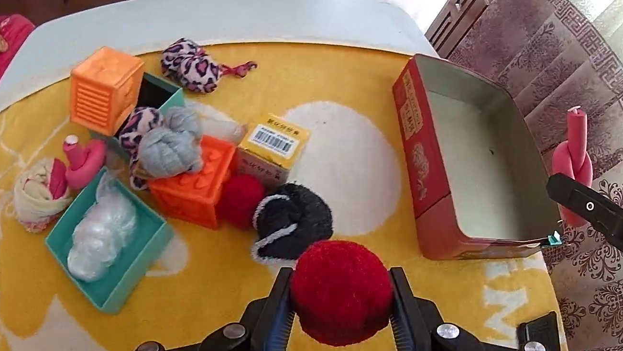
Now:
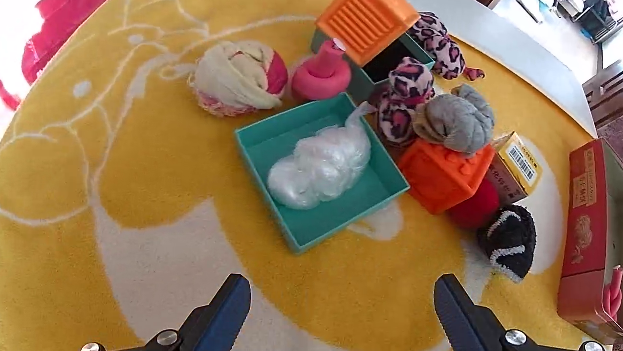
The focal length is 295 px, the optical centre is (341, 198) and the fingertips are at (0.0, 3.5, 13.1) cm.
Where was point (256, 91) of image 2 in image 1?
[45, 204]
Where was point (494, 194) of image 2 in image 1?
[256, 185]
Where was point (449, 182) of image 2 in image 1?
[189, 202]
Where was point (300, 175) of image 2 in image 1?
[81, 257]
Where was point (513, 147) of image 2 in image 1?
[259, 130]
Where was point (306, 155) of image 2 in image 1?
[79, 239]
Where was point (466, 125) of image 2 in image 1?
[150, 156]
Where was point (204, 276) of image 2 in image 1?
out of view
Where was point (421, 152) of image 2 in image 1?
[156, 190]
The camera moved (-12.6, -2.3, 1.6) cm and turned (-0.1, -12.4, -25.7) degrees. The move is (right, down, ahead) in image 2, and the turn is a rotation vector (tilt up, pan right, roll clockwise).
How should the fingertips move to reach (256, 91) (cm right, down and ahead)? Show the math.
Same point in image 1: (45, 204)
Lens distortion: too large to triangulate
Estimated depth ~ 17.5 cm
Right of the camera ~ -5.5 cm
Down from the camera ~ -6.9 cm
From the fingertips = (right, down, depth) - fingertips = (-5.5, -6.9, 17.5) - (0.0, 3.5, 13.1) = (-5.5, -10.4, 4.4) cm
Between the fingers? no
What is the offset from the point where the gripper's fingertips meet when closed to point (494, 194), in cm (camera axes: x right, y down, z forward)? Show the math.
Same point in image 1: (256, 185)
Lens distortion: too large to triangulate
Estimated depth ~ 20.5 cm
Right of the camera ~ 11.8 cm
Down from the camera ~ -0.3 cm
From the fingertips = (right, down, depth) - fingertips = (11.8, -0.3, 20.5) - (0.0, 3.5, 13.1) = (11.8, -3.8, 7.4) cm
Between the fingers? no
